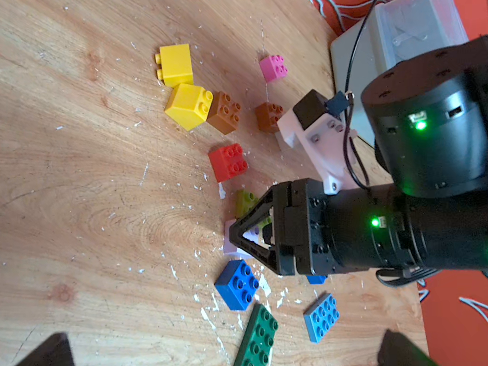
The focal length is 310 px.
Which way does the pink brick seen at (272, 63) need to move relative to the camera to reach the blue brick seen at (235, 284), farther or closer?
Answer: closer
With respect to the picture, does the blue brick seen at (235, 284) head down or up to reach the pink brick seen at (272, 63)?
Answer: up
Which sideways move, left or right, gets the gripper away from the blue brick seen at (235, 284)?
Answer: left
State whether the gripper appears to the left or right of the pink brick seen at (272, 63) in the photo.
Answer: left
